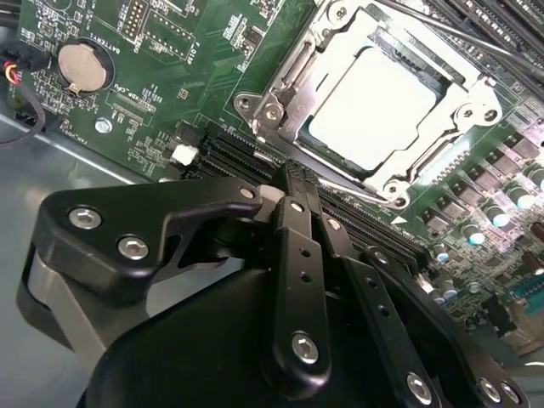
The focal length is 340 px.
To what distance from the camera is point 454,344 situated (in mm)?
87

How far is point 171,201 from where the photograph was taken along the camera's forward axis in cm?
8.8

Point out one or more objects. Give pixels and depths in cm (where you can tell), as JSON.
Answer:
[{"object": "green motherboard", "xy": [162, 102], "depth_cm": 15.3}, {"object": "thin wire lever", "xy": [360, 194]}, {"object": "cpu cover", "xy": [289, 85], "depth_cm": 14.1}]

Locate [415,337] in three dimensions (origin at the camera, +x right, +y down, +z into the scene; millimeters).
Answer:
(42, 39, 97)

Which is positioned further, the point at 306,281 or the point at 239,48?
the point at 239,48

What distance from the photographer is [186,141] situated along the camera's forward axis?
0.144m

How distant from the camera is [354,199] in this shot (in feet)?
0.577

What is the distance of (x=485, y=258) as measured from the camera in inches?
7.62

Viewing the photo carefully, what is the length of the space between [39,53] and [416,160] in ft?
0.569

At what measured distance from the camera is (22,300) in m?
0.077

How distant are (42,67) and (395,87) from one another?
0.492 ft

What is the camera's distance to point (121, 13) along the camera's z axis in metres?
0.134

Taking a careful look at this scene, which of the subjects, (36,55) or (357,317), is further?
(36,55)

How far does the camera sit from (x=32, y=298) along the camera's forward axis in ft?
0.244

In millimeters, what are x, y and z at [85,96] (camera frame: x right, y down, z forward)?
(-82, -47, 149)

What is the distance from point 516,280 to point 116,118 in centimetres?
24.2

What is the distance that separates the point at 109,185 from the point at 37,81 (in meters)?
0.055

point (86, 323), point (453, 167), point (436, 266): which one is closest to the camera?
point (86, 323)
